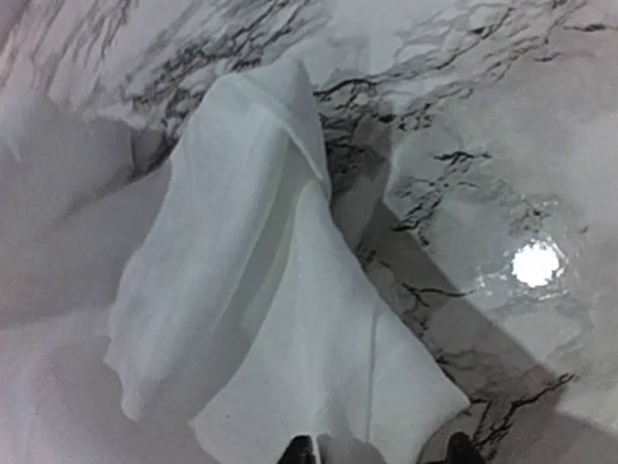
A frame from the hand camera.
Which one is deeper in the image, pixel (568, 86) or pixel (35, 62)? Pixel (35, 62)
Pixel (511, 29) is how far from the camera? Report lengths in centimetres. 13.4 cm
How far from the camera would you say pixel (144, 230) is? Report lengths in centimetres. 20.0 cm
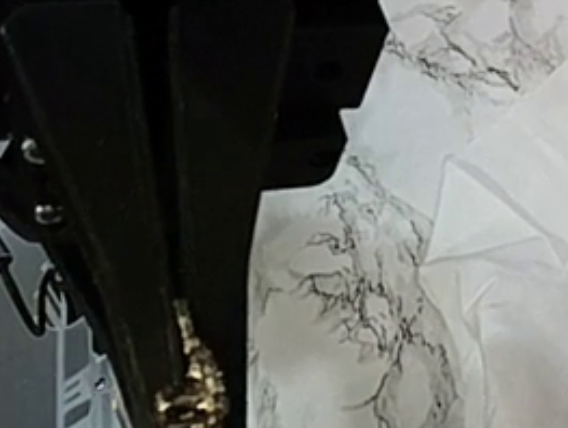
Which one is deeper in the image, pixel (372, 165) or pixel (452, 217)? Pixel (372, 165)
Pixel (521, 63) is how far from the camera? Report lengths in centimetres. 41.0 cm
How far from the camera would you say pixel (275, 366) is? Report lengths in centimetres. 40.3 cm
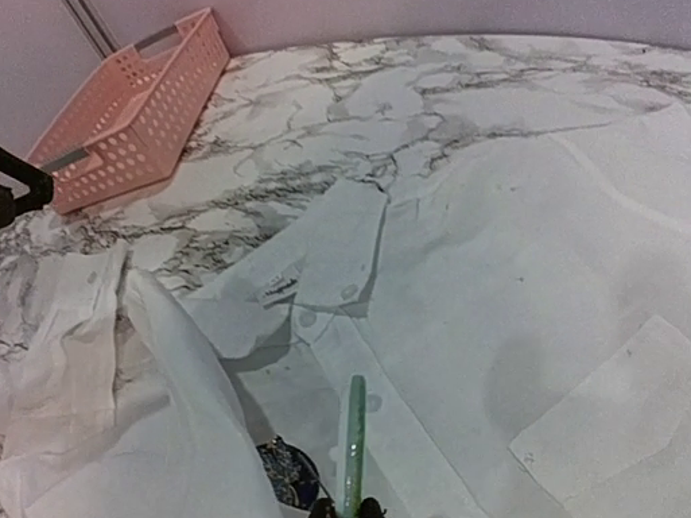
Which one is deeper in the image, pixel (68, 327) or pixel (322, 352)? Pixel (68, 327)
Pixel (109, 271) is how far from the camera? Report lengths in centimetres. 37.6 cm
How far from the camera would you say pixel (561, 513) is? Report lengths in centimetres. 16.6 cm
